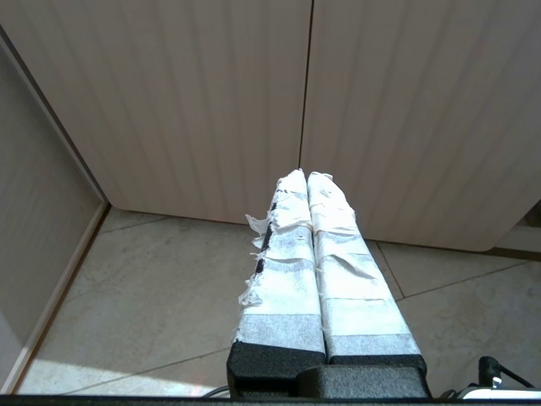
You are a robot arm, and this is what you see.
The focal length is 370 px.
In this image, the depth of the surface at 333,21 is roughly 0.429 m.
The surface at 32,358 sits 0.701 m from the camera.
Looking through the camera, the surface at 75,339 is about 0.724 m away.
The surface at 82,385 has a depth from the camera of 0.674 m.
